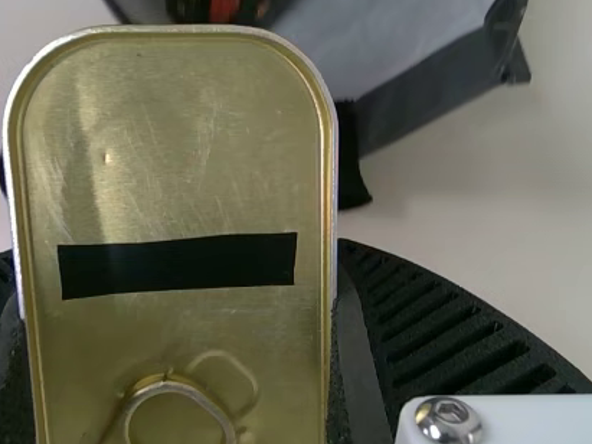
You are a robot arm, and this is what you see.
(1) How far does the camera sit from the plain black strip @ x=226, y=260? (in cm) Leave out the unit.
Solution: 9.9
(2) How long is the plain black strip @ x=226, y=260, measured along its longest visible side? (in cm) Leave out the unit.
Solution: 4.1
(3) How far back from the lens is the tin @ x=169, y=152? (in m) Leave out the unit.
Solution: 0.097
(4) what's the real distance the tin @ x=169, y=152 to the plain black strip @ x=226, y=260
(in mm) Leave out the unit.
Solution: 21
